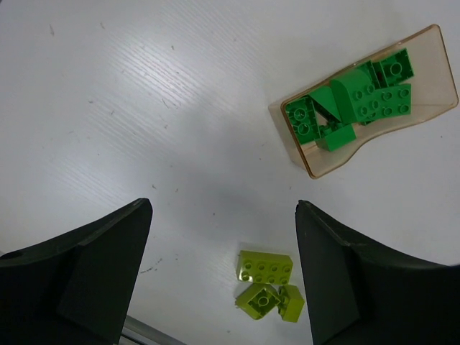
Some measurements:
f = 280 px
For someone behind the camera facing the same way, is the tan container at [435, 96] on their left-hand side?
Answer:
No.
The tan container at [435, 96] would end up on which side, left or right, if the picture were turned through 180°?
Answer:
Left.
